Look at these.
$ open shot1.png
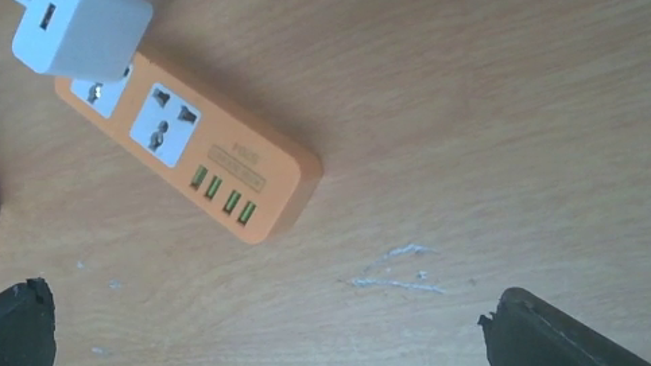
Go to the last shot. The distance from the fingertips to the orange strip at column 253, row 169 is 161 mm.
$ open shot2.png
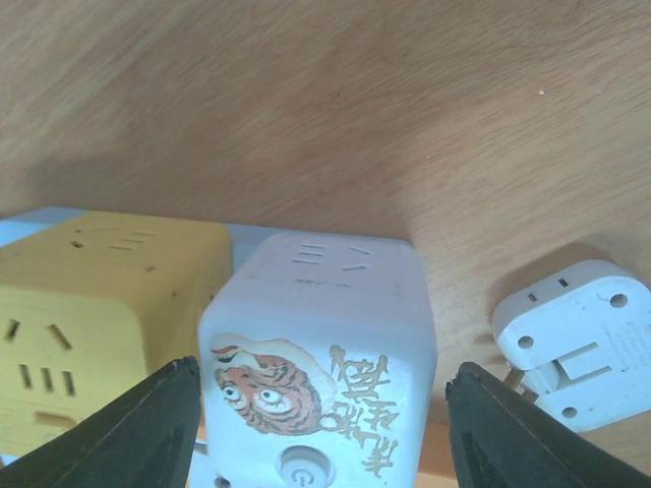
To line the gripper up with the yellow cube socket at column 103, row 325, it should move 53 mm to the left and 13 mm up.
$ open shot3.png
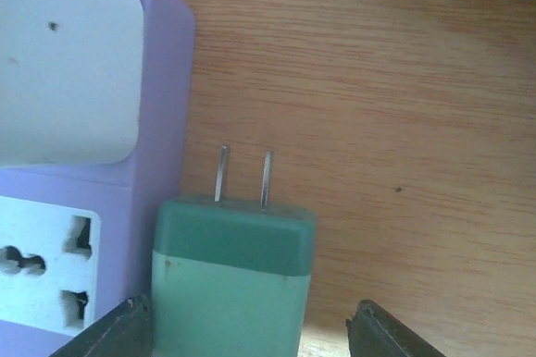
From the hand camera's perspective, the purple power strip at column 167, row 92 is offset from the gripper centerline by 53 mm up.
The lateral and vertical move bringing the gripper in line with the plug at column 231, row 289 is 5 mm to the left and 12 mm up.
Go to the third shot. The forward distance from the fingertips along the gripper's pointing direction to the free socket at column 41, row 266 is 6 mm.
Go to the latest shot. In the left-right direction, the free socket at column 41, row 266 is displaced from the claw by 56 mm to the left.
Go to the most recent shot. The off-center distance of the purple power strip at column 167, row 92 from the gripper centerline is 23 mm to the left.
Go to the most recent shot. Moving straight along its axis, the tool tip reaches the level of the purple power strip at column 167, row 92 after 30 mm.
